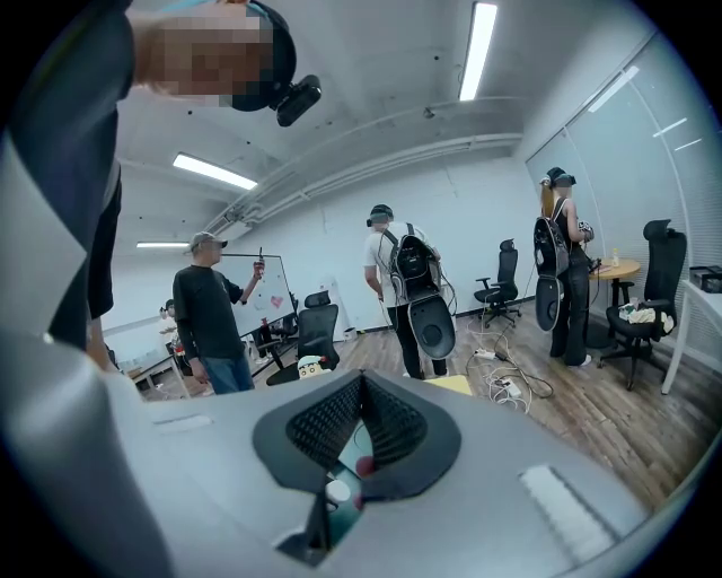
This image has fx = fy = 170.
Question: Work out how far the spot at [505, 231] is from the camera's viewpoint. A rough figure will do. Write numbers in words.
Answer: seven feet

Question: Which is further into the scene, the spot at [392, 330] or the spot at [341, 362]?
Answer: the spot at [392, 330]

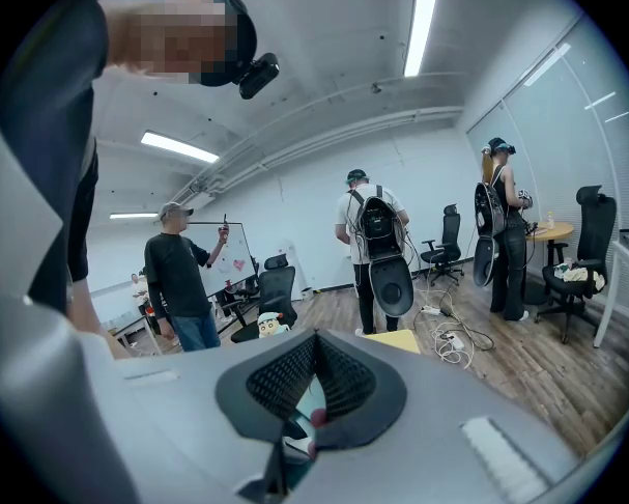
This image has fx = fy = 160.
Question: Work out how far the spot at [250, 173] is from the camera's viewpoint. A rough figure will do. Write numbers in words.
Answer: nine feet

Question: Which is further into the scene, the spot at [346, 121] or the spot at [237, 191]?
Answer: the spot at [237, 191]

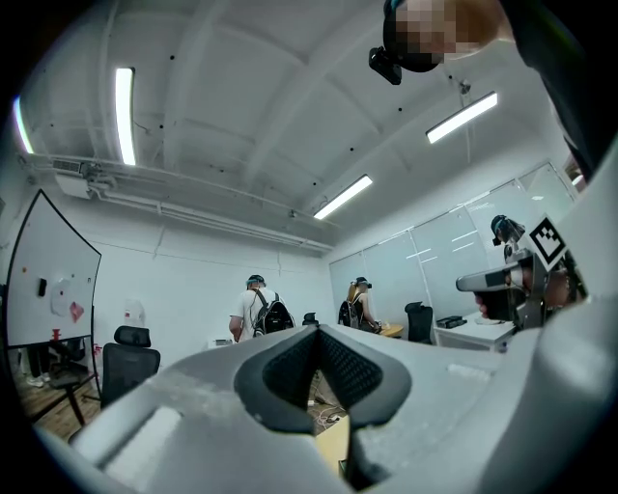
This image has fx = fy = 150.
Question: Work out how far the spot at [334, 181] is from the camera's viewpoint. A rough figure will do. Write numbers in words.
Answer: nine feet

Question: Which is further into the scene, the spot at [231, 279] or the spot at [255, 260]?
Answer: the spot at [255, 260]

